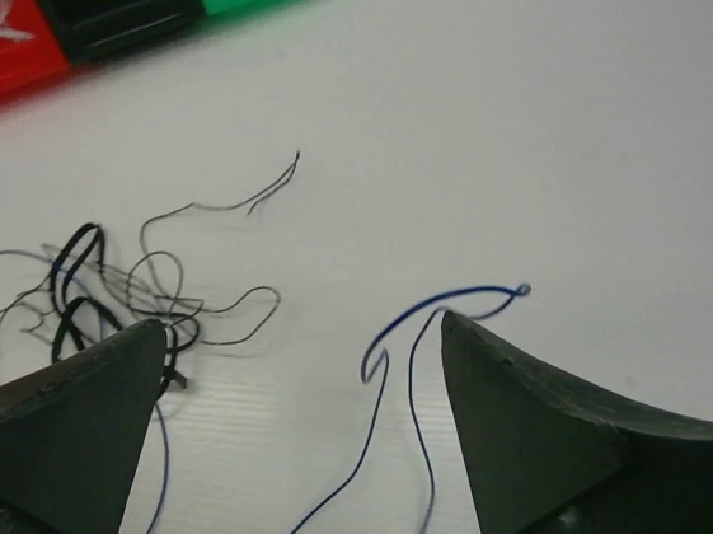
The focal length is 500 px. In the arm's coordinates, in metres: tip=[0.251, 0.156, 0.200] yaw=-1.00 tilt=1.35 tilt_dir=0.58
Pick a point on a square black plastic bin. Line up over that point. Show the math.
Square black plastic bin: at (106, 4)
Spot straight below the gripper: (330, 426)
Offset right in the image ~ -0.183 m
Offset up in the image ~ 0.344 m
Image right, in the arm's axes = (cos(yaw), sin(yaw)) = (cos(-1.00), sin(-1.00)) = (0.540, -0.841)
Image up, in the arm's axes = (-sin(yaw), cos(yaw)) = (0.841, 0.540)
Move = offset right * image right + offset up * image up = -0.183 * (0.540, -0.841) + 0.344 * (0.841, 0.540) = (0.190, 0.340) m
New position = tip + move = (0.251, 0.156) + (0.190, 0.340) = (0.441, 0.496) m
Length of the move = sqrt(0.190**2 + 0.340**2) = 0.389 m
Already lined up (within 0.02 m)? 0.389 >= 0.02, so no
